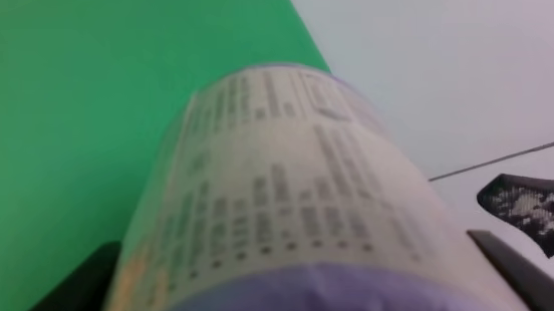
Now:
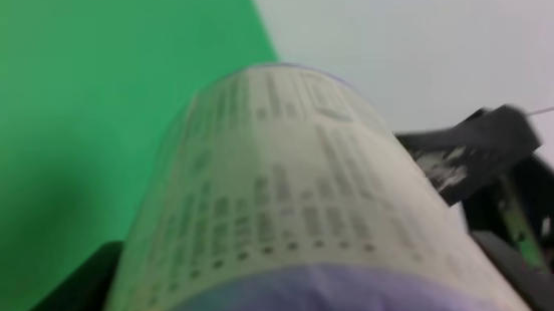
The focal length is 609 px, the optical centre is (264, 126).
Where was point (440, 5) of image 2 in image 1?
[486, 43]
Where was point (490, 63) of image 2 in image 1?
[545, 94]
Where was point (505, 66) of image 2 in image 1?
out of view
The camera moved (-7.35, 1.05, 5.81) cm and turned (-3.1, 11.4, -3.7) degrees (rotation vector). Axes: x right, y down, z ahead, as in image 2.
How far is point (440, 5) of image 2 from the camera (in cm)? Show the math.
Same point in image 1: (486, 43)
Lens distortion: small
With the camera's turn undone = (486, 43) rotated by (3.1, -11.4, 3.7) degrees = (363, 24)
Shift in x = 363 - 440 = -77 px
Pixels from centre = 363 - 264 = 99 px
Depth = (focal length * move right - pixels from centre * move ahead) / shift = (609 * (-7.35) - 99 * 5.81) / (-77) = (-4476.15 - 575.19) / (-77) = -5051.34 / (-77) = 65.6 cm
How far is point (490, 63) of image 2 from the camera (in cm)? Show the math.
Same point in image 1: (545, 94)
Lens distortion: small
With the camera's turn undone = (545, 94) rotated by (3.1, -11.4, 3.7) degrees = (412, 77)
Shift in x = 412 - 490 = -78 px
Pixels from centre = 412 - 264 = 148 px
Depth = (focal length * move right - pixels from centre * move ahead) / shift = (609 * (-7.35) - 148 * 5.81) / (-78) = (-4476.15 - 859.88) / (-78) = -5336.03 / (-78) = 68.4 cm
